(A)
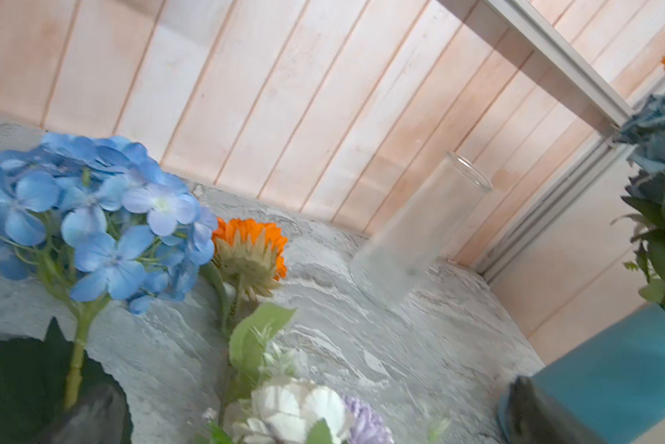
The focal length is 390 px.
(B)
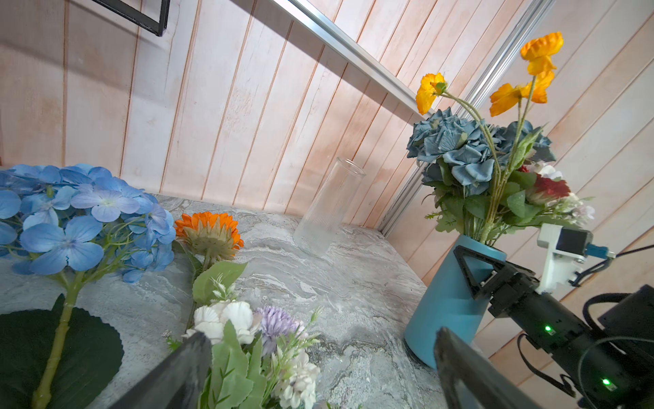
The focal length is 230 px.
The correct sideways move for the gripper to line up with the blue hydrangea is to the left.
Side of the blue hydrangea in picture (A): left.
